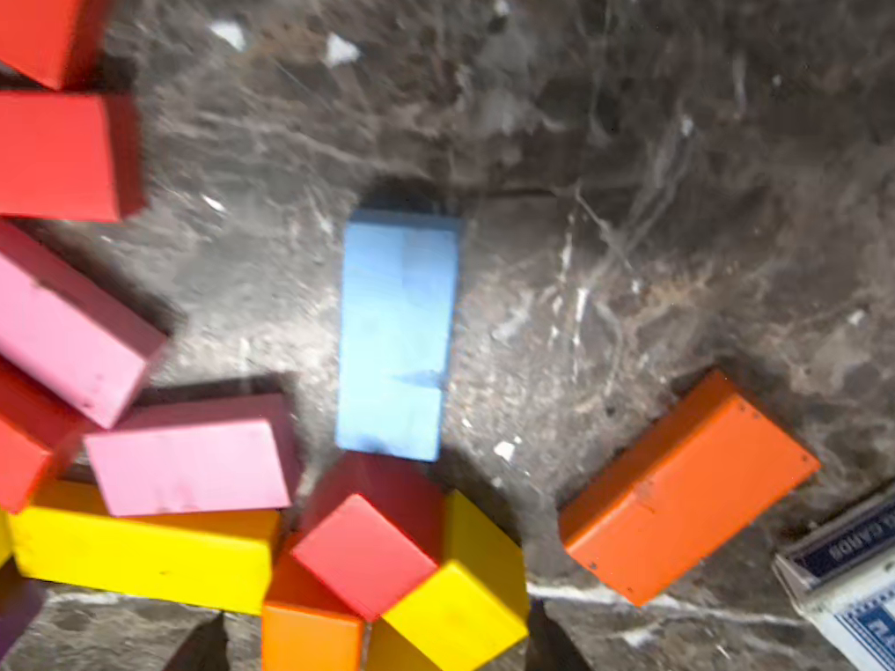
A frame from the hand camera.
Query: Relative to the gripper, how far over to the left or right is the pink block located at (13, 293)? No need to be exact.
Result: Left: 10 cm
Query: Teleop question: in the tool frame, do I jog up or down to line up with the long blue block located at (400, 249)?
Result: Up
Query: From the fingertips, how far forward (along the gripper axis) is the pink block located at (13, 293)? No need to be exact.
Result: 9 cm
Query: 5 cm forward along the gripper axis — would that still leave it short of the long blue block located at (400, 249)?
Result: Yep
